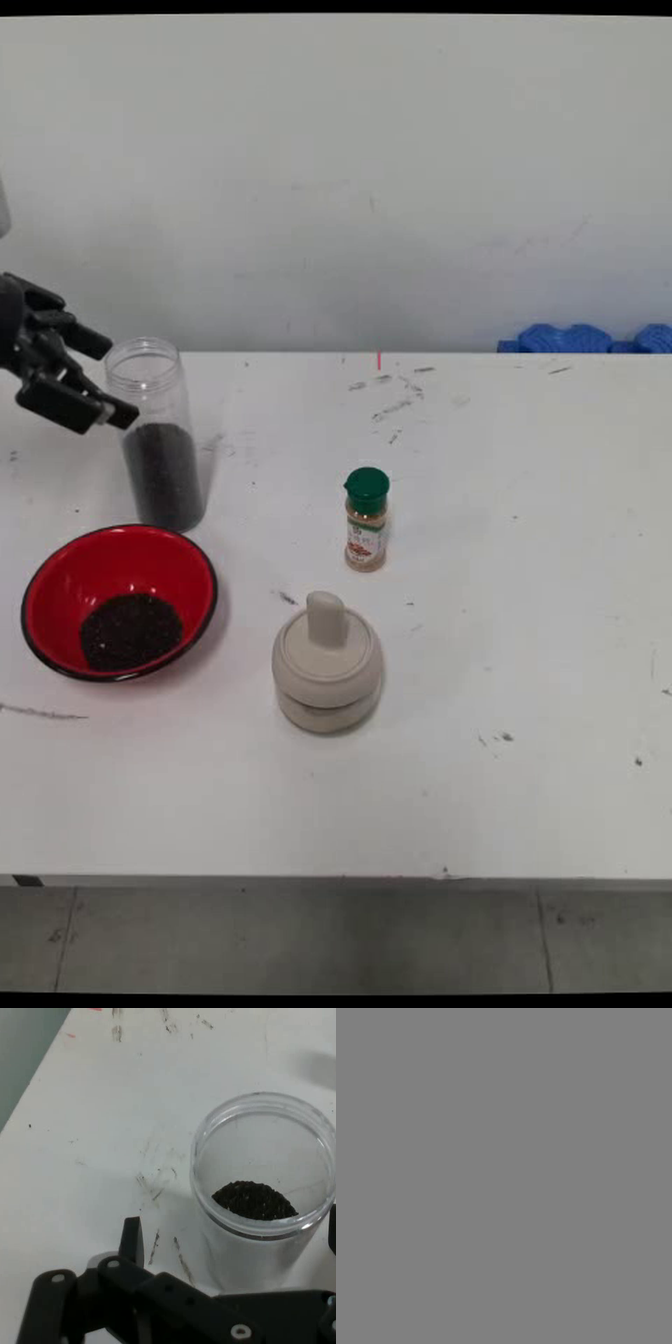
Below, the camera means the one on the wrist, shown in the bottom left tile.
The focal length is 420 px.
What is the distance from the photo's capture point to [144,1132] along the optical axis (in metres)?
0.39

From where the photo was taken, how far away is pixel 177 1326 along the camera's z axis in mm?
105

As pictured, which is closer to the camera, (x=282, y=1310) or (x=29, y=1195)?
(x=282, y=1310)

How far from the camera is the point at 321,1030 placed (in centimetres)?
41.4

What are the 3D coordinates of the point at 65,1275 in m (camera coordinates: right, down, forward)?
(-0.031, 0.030, 0.129)

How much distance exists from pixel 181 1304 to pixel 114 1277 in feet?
0.10

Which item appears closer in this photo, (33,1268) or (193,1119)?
(33,1268)

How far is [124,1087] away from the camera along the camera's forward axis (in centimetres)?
40.6

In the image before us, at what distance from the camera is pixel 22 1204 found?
36.5cm

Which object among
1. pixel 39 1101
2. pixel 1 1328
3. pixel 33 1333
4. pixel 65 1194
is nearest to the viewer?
pixel 33 1333

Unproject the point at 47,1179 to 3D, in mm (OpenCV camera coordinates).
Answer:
(-106, 3, 373)

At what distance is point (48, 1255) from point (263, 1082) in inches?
9.63

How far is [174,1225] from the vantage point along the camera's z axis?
348mm

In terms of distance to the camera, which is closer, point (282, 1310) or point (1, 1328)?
point (282, 1310)

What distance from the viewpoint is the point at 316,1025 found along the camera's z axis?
1.366 ft

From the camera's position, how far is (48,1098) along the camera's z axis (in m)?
0.41

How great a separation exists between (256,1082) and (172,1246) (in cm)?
17.4

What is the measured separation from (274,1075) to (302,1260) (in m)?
0.17

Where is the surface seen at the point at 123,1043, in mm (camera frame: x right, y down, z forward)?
(-45, -133, 426)

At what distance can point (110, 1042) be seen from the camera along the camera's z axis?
428 mm

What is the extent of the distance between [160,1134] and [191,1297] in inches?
11.13

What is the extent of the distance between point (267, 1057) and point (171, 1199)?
169mm

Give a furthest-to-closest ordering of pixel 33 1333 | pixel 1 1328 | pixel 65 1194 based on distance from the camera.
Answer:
pixel 65 1194 → pixel 1 1328 → pixel 33 1333
